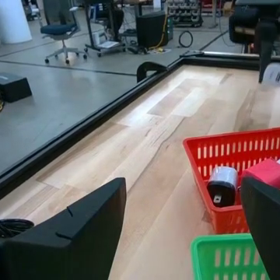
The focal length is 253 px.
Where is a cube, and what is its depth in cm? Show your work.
Position in the image: (274, 75)
Endpoints: (273, 86), (277, 62)
Apparent span = √((277 - 273)² + (86 - 62)²) = 24 px
Physical span ≈ 3.2 cm
Distance = focal length · physical span / apparent span = 253 · 3.2 / 24 = 33.7 cm
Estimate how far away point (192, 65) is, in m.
0.739
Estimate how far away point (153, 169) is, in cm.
33.9
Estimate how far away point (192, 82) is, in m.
0.622
